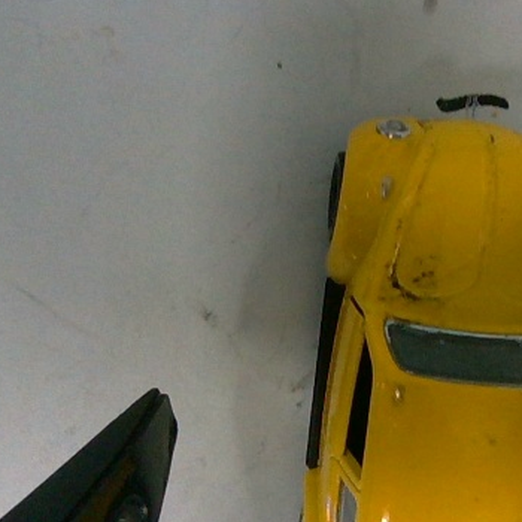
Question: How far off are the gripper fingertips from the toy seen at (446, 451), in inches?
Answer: About 0.8 inches

